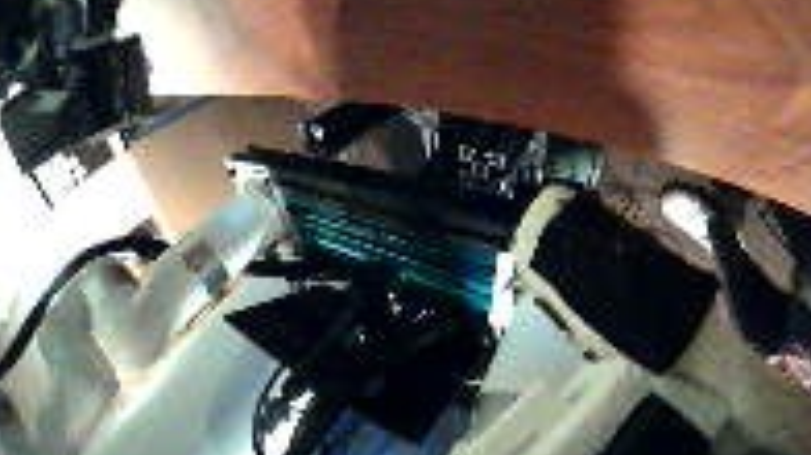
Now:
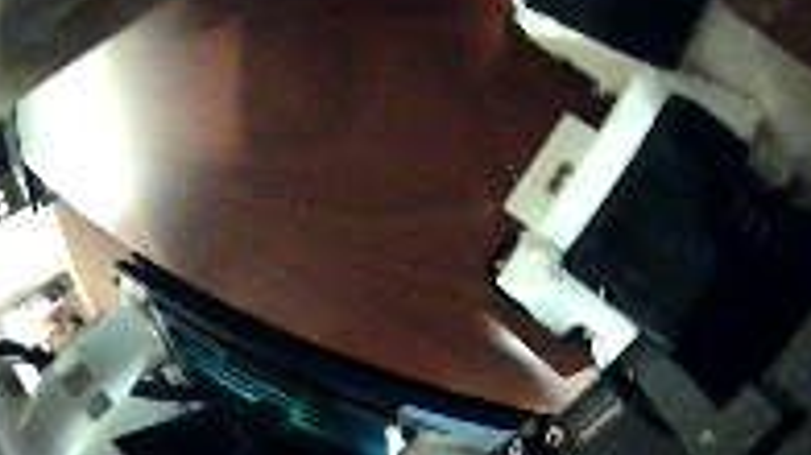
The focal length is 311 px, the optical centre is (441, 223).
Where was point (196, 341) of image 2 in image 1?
[316, 210]
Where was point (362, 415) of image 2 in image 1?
[472, 253]
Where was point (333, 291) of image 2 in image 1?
[504, 60]
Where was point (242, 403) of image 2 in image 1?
[355, 267]
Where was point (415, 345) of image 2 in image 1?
[563, 96]
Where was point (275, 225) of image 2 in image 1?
[463, 16]
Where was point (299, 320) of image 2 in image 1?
[469, 97]
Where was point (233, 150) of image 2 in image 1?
out of view
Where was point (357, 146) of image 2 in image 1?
out of view
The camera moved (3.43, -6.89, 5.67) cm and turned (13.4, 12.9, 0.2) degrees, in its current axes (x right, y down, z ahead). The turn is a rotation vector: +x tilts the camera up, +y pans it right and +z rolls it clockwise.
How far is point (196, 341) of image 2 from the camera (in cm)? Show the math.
Same point in image 1: (316, 210)
Lens distortion: too large to triangulate
Depth ≈ 29.2 cm
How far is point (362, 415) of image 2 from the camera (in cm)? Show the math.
Same point in image 1: (472, 253)
Lens distortion: too large to triangulate
Depth ≈ 23.9 cm
